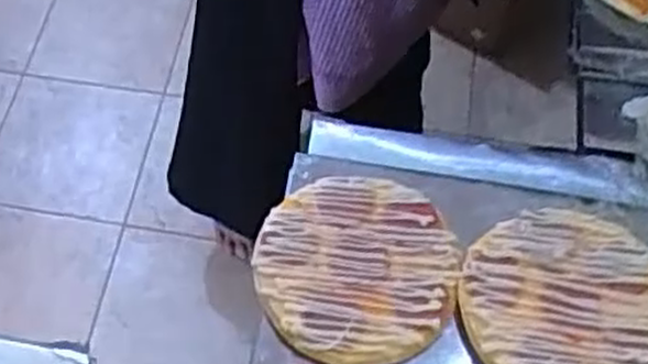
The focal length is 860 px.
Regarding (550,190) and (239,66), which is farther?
(239,66)

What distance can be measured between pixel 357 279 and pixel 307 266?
3.8cm

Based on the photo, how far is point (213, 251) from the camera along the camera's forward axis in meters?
1.516

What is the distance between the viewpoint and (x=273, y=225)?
2.167ft

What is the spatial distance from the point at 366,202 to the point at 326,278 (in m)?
0.072

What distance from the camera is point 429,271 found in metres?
0.655

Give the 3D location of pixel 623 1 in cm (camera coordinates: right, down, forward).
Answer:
(26.8, -16.3, 79.8)

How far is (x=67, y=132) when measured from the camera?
1664 millimetres

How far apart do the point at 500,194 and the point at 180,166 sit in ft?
2.293

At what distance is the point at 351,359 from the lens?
0.626 m

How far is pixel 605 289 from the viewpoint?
2.147ft

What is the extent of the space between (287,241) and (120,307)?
0.897 m

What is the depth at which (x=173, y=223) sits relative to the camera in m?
1.535

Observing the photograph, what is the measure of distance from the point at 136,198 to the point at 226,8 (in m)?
0.591

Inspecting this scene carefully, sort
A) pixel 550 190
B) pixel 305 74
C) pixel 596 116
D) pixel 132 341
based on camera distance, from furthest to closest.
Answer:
pixel 132 341 → pixel 305 74 → pixel 596 116 → pixel 550 190

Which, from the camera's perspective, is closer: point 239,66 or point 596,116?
point 596,116

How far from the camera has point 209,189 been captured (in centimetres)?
132.8

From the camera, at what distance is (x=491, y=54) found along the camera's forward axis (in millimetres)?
1819

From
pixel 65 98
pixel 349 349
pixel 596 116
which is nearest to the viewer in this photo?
pixel 349 349

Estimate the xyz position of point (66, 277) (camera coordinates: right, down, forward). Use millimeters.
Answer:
(-458, 171, 1496)

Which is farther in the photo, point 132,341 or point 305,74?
point 132,341

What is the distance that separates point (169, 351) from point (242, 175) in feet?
1.194

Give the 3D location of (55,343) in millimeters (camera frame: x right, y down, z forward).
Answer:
(-455, 275, 1424)
